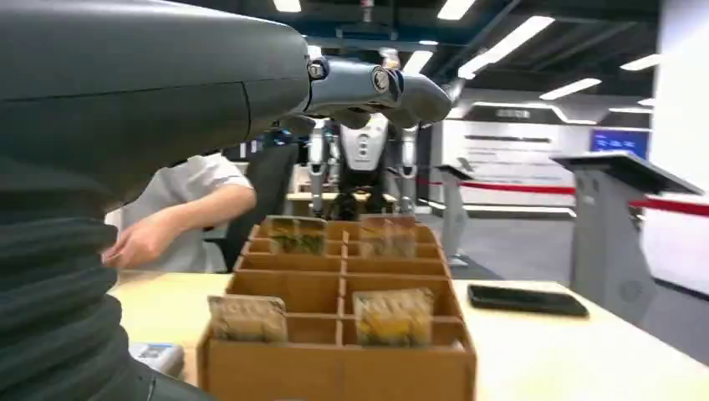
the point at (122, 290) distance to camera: 50 cm
